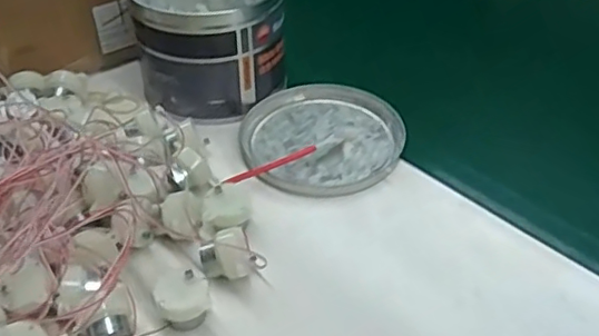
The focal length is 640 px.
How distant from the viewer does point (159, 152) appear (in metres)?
0.47

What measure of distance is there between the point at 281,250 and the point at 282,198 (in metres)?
0.05

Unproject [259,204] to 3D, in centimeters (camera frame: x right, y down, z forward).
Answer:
(-2.8, 2.6, 45.9)

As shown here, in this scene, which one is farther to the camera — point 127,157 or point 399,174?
point 399,174

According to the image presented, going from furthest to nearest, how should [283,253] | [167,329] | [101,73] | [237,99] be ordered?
[101,73] > [237,99] > [283,253] > [167,329]

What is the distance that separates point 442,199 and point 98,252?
237 mm

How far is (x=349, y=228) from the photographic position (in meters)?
0.44

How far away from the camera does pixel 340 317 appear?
391mm

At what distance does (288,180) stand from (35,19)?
261 millimetres

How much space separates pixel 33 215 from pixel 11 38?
0.652 feet

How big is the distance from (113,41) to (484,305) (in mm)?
399

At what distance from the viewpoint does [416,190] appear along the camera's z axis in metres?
0.47

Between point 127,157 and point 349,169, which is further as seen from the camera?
point 349,169

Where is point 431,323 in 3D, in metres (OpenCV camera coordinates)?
(0.080, 0.094, 0.387)

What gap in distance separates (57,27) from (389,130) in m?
0.30

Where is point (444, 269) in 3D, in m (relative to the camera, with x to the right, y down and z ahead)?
(0.095, 0.067, 0.418)

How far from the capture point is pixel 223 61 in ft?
1.66

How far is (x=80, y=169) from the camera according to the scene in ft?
1.36

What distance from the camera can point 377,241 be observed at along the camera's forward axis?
0.43 metres

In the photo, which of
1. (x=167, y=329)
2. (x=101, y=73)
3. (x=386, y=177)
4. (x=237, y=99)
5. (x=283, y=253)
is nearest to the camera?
(x=167, y=329)

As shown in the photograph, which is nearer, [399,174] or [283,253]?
[283,253]

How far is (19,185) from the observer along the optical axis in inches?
16.03

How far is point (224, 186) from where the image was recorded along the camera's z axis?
443 millimetres
